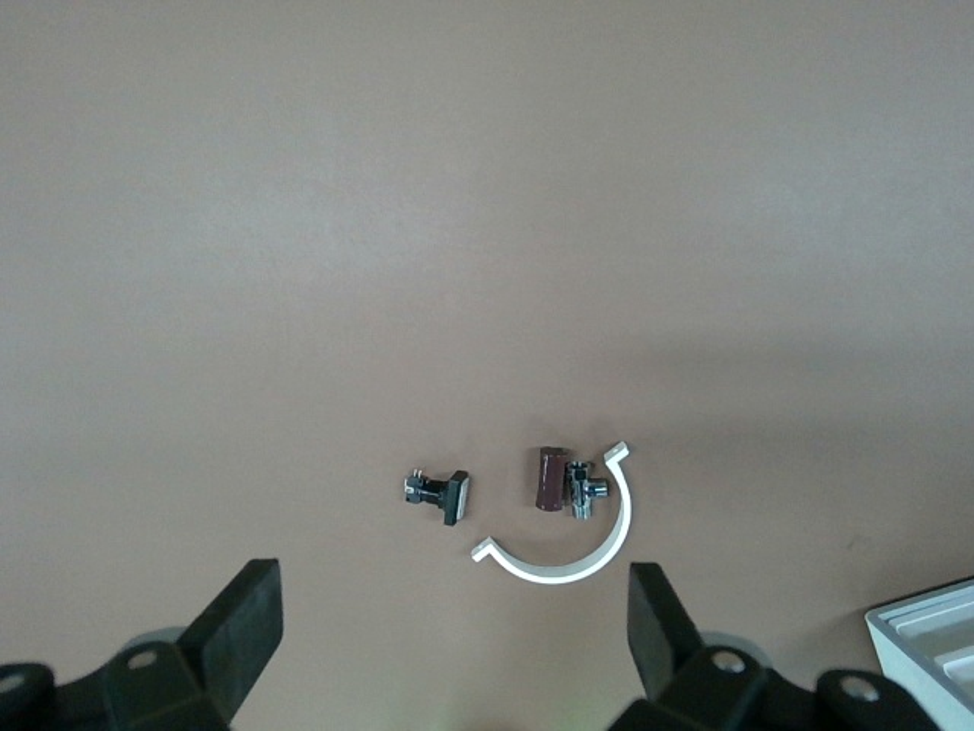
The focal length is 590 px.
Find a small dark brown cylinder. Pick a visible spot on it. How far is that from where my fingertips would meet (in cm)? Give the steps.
Where the fingertips would meet: pixel (454, 595), depth ≈ 16.4 cm
Small dark brown cylinder: pixel (553, 456), depth ≈ 59.7 cm
Forward = object depth - fingertip depth = 59.7 - 16.4 = 43.3 cm
Right of the fingertips ≈ 7.2 cm
Down from the fingertips ≈ 2.3 cm
Straight-line distance = √(forward² + right² + down²) = √(43.3² + 7.2² + 2.3²) = 44.0 cm
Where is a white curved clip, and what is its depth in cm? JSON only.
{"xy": [572, 571], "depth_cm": 62.2}
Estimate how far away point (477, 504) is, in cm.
63.2
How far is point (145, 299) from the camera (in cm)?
61.2
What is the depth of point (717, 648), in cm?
11.2
